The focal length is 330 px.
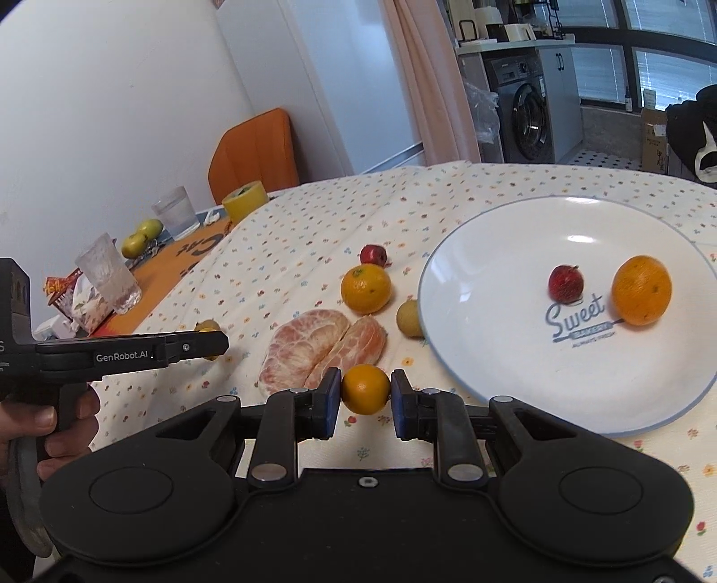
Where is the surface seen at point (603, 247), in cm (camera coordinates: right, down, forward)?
(18.3, -3.8, 21.2)

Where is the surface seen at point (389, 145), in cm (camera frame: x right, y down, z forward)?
(6.9, -51.2, 105.9)

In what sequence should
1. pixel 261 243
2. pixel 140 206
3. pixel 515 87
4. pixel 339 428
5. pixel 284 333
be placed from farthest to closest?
pixel 515 87 → pixel 140 206 → pixel 261 243 → pixel 284 333 → pixel 339 428

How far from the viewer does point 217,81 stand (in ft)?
3.484

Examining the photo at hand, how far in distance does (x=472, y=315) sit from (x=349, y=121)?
0.915 meters

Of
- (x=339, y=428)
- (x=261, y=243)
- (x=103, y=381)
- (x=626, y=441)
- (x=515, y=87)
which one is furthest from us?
(x=515, y=87)

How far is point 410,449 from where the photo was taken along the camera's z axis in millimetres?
166

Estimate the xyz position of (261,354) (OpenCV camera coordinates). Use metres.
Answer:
(-0.088, 0.048, 0.263)

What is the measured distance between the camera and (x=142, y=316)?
0.415 meters

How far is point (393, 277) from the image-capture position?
0.286 m

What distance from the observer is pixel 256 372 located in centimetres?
25.0

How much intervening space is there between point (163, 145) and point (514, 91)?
162.1 centimetres

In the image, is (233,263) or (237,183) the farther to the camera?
(237,183)

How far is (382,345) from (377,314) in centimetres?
4.2

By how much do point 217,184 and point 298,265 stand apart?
107.9 centimetres

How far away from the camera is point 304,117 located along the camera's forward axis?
97.5cm

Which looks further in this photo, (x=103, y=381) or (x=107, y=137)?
(x=107, y=137)

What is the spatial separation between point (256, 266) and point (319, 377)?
234 mm

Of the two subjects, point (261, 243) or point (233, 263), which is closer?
point (233, 263)

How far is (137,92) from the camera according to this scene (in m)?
0.877

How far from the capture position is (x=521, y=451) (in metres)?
0.060

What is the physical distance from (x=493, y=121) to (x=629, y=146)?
1.488 meters

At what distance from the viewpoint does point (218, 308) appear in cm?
34.8
